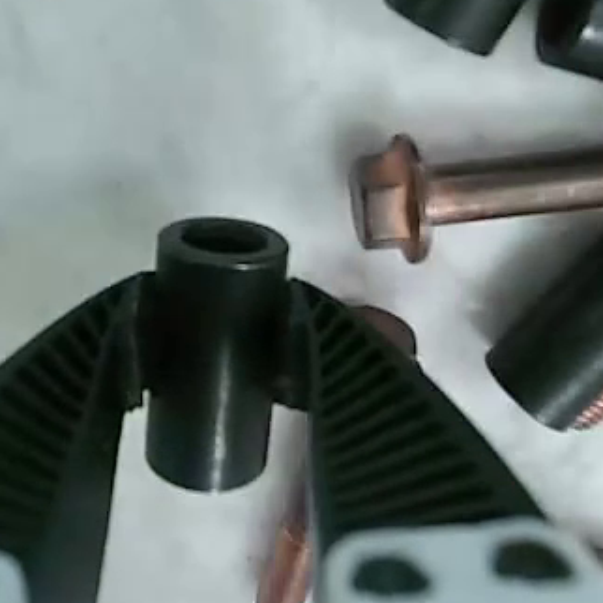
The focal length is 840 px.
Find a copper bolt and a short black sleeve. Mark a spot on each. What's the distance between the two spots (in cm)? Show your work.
Copper bolt: at (553, 182), depth ≈ 13.2 cm
Short black sleeve: at (216, 367), depth ≈ 12.0 cm
Offset in the image plane ≈ 5.9 cm
Depth offset = 13.2 - 12.0 = 1.2 cm
Distance = √(offset in the image plane² + depth offset²) = √(5.9² + 1.2²) = 6.0 cm
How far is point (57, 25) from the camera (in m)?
0.137
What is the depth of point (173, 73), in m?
0.139
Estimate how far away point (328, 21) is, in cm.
13.4
